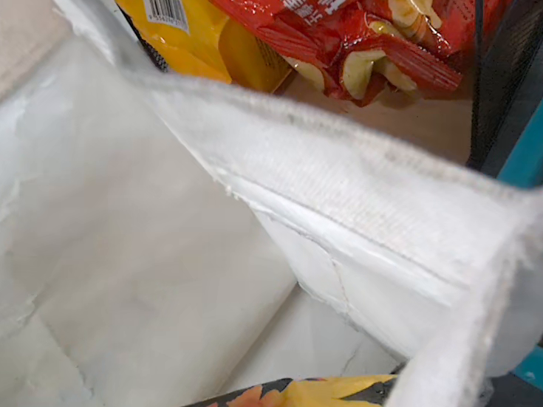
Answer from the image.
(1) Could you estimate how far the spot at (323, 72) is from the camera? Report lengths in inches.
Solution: roughly 12.2in
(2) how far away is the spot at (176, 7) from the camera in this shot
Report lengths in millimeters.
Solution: roughly 376mm
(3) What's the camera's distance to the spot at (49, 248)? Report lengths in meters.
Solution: roughly 0.173m
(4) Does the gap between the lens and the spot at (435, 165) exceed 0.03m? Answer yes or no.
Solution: yes
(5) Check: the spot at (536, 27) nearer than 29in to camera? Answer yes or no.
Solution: yes
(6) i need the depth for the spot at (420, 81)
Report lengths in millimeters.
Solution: roughly 300mm
